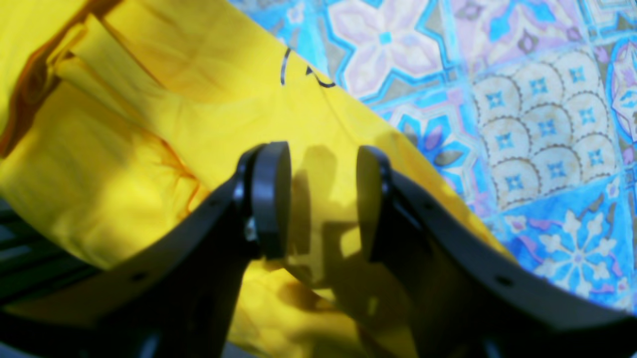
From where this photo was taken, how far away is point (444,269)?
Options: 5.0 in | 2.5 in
2.5 in
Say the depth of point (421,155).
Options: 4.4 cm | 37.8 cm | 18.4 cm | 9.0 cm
18.4 cm
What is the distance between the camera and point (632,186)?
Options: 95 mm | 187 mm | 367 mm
187 mm
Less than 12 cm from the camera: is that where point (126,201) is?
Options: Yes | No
No
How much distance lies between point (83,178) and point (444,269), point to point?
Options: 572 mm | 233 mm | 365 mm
233 mm
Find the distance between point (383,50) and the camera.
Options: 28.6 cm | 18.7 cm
18.7 cm
